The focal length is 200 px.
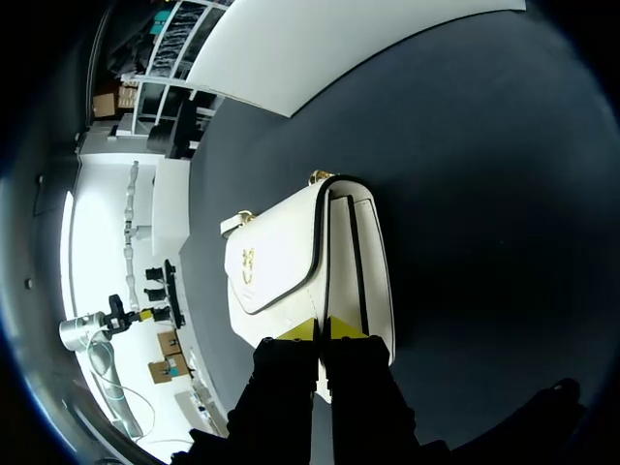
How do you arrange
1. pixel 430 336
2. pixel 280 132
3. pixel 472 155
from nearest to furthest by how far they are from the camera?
pixel 472 155 < pixel 430 336 < pixel 280 132

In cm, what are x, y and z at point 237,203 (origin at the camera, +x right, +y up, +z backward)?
(-14.2, 6.3, -33.3)

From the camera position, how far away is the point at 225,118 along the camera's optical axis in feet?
1.343

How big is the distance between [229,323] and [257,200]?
0.283 m

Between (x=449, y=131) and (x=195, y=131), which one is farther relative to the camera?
(x=195, y=131)

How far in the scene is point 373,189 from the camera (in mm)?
164

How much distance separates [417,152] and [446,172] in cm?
2.8

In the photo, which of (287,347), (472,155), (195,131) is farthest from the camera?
(195,131)

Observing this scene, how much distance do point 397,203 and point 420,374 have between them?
0.147m

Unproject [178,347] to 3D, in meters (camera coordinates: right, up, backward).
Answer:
(-1.874, -1.423, -1.975)

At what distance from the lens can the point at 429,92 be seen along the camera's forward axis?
11.9 cm

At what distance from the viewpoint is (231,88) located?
0.154 m

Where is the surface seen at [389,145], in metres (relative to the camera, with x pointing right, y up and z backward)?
(0.058, 0.079, -0.151)

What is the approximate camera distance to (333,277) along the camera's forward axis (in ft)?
0.426

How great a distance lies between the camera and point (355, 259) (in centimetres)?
13.4

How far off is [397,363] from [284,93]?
0.979 feet

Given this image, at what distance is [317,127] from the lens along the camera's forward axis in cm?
20.5

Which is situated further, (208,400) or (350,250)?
(208,400)

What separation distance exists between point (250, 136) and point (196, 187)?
371mm

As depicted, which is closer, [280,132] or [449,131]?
[449,131]

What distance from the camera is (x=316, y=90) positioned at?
19.4 centimetres

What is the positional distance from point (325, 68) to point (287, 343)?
0.249 m

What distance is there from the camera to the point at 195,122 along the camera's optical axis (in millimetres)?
1530
